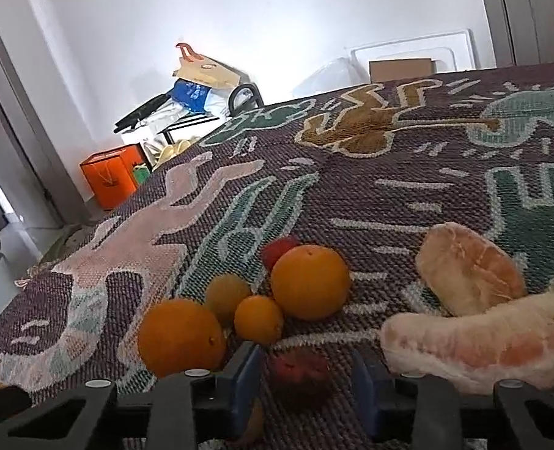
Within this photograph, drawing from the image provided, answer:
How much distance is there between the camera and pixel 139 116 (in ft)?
6.337

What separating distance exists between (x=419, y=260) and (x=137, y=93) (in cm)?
228.1

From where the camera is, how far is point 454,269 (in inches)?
7.65

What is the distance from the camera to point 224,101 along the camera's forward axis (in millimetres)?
1772

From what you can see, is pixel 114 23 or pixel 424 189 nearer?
pixel 424 189

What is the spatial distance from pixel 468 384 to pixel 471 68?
157.3 centimetres

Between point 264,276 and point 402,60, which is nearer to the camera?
point 264,276

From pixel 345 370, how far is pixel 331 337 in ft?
0.073

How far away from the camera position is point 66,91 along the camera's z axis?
95.74 inches

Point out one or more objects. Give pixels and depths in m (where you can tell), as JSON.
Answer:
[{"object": "small yellowish fruit", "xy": [254, 425]}, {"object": "dark red fruit", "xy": [299, 377], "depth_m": 0.170}]

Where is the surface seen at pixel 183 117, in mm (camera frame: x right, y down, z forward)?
(-407, -464, 1914)

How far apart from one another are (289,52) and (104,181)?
4.346 feet

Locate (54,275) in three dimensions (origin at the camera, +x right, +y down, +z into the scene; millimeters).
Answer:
(-192, 41, 358)

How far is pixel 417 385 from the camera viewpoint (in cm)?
8.8

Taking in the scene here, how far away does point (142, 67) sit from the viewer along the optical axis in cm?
212.5

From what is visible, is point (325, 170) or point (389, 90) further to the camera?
point (389, 90)

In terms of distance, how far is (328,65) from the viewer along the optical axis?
1.723m

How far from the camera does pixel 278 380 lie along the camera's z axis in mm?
172
